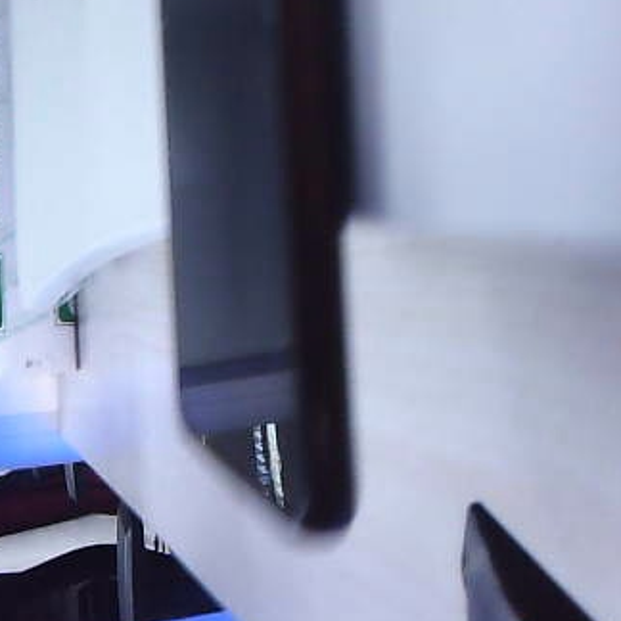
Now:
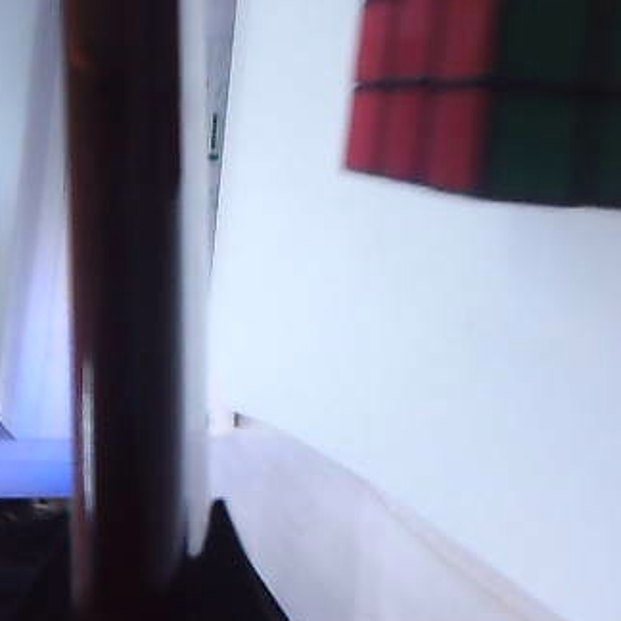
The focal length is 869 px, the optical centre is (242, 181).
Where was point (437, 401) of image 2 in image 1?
[82, 175]
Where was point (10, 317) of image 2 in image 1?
out of view
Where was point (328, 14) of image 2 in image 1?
out of view
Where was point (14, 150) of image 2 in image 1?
out of view
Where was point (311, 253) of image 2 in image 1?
[48, 146]
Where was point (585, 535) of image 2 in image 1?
[112, 180]
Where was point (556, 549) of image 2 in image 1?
[109, 203]
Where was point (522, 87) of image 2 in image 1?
out of view
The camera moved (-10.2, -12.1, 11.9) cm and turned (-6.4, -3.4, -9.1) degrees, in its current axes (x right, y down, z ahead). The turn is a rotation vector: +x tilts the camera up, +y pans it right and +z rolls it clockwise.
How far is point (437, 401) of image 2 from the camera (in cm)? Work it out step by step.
Match in image 1: (82, 175)
Lens distortion: small
Without the rotation = (82, 175) rotated by (6.4, 3.4, 9.1) degrees = (144, 57)
Parallax in y = 57 - 401 = -344 px
Pixels from centre = 57 - 181 = -124 px
Depth = (focal length * move down - pixels from centre * move ahead) / parallax = (869 * (-12.1) - (-124) * 11.9) / (-344) = (-10514.9 - (-1475.6)) / (-344) = -9039.3 / (-344) = 26.3 cm
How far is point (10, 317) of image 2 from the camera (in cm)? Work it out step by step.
Match in image 1: out of view, so can't triangulate
Estimated depth: about 69.2 cm
